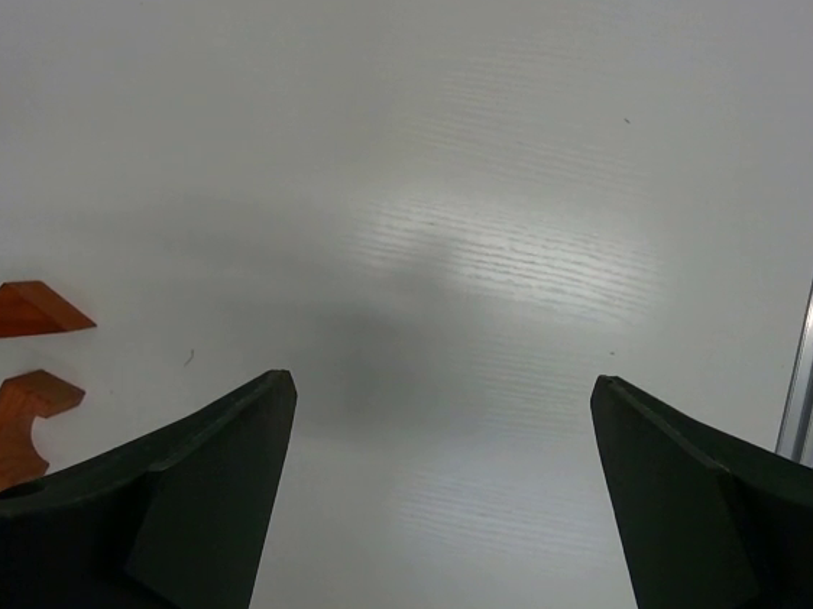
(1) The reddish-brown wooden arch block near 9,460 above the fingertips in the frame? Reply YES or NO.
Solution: NO
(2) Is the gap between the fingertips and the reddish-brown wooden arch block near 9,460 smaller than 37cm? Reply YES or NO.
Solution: YES
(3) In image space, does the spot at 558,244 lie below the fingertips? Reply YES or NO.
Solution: NO
